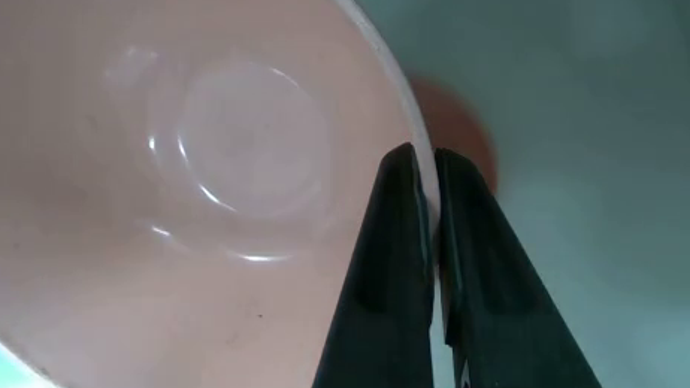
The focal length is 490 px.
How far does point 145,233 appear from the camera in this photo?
0.585 feet

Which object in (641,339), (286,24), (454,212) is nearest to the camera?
(454,212)

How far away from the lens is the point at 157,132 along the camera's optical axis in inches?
6.71

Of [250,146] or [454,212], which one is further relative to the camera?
[250,146]

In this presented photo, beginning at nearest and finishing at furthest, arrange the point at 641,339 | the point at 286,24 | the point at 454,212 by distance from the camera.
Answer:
the point at 454,212
the point at 286,24
the point at 641,339

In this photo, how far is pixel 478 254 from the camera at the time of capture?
3.41 inches

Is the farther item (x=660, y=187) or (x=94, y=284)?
(x=660, y=187)

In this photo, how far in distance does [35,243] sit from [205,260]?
5.1 centimetres

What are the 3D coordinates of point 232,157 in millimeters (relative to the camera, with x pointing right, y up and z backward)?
(-38, 13, -168)

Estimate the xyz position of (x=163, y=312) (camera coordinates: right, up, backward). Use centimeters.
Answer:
(-6.0, -3.9, -16.8)

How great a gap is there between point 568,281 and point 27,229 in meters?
0.205

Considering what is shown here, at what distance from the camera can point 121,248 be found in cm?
17.4

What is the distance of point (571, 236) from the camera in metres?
0.222

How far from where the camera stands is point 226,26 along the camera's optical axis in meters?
0.145

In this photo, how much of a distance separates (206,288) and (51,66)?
8.5cm

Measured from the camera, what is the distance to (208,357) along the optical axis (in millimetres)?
158

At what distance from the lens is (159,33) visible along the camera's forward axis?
0.152 meters

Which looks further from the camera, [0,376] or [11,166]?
[0,376]

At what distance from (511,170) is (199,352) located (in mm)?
170

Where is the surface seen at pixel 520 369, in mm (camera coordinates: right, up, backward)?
(25, -25, -68)

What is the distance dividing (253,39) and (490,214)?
9.2 cm

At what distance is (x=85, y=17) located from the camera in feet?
0.481

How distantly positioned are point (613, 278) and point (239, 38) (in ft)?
0.595
